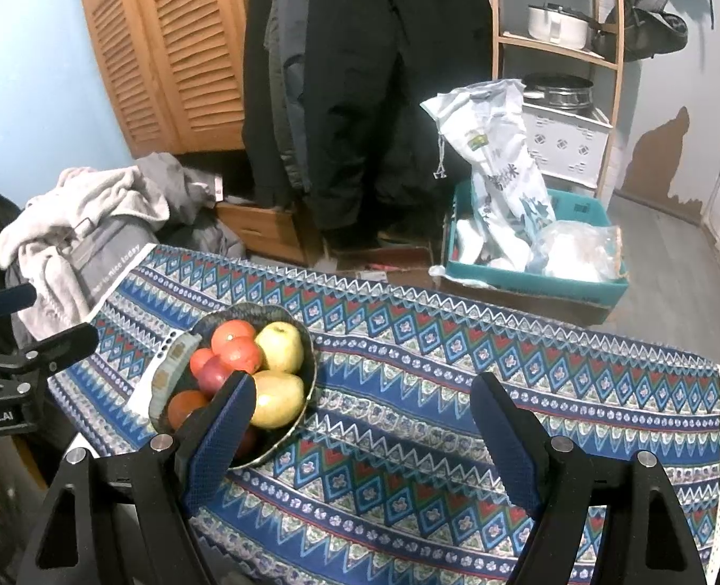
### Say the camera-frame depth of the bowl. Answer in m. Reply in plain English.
The bowl is at a depth of 0.388 meters.

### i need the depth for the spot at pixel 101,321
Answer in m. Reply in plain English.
The spot at pixel 101,321 lies at roughly 0.498 meters from the camera.

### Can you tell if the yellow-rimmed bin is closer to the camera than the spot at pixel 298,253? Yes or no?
This photo doesn't show any yellow-rimmed bin.

